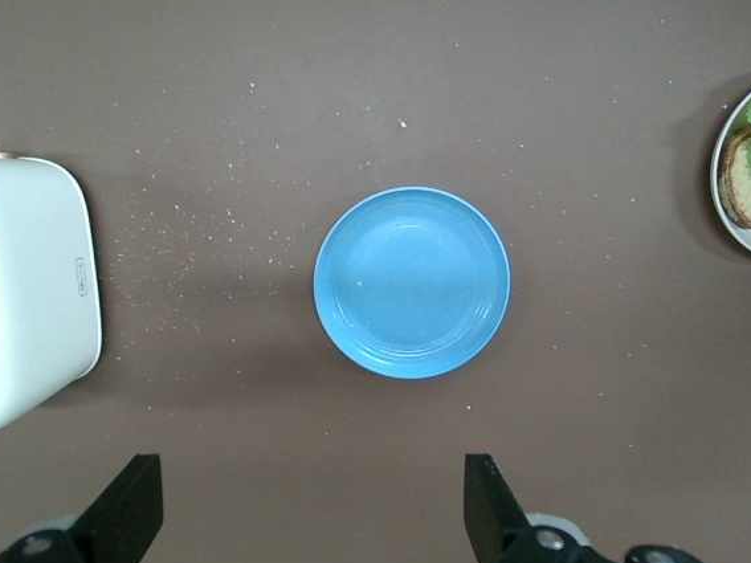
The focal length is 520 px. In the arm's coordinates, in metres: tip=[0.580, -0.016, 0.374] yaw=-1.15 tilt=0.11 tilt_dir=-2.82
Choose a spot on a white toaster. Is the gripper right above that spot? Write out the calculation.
White toaster: at (8, 292)
Going straight down, the gripper lands at: (341, 261)
Offset right in the picture: about -0.254 m
Offset up in the picture: about 0.006 m (as if seen from straight overhead; perspective puts the point's pixel below the landing spot)
Picture right, in the arm's axes = (cos(yaw), sin(yaw)) = (cos(-1.15), sin(-1.15)) = (0.408, -0.913)
Picture up, in the arm's axes = (-sin(yaw), cos(yaw)) = (0.913, 0.408)
Move = offset right * picture right + offset up * picture up = -0.254 * (0.408, -0.913) + 0.006 * (0.913, 0.408) = (-0.098, 0.234) m
Target = tip + move = (0.580, -0.016) + (-0.098, 0.234) = (0.482, 0.218) m
Distance to move = sqrt((-0.098)^2 + 0.234^2) = 0.254 m
Lined up (within 0.02 m)? 0.254 >= 0.02, so no
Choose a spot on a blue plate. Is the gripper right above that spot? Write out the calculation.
Blue plate: at (412, 274)
Going straight down, the gripper lands at: (341, 261)
Offset right in the picture: about 0.074 m
Offset up in the picture: about -0.017 m
Picture right, in the arm's axes = (cos(yaw), sin(yaw)) = (cos(-1.15), sin(-1.15)) = (0.408, -0.913)
Picture up, in the arm's axes = (-sin(yaw), cos(yaw)) = (0.913, 0.408)
Move = offset right * picture right + offset up * picture up = 0.074 * (0.408, -0.913) + (-0.017) * (0.913, 0.408) = (0.015, -0.074) m
Target = tip + move = (0.580, -0.016) + (0.015, -0.074) = (0.595, -0.090) m
Distance to move = sqrt(0.015^2 + (-0.074)^2) = 0.076 m
Lined up (within 0.02 m)? 0.076 >= 0.02, so no
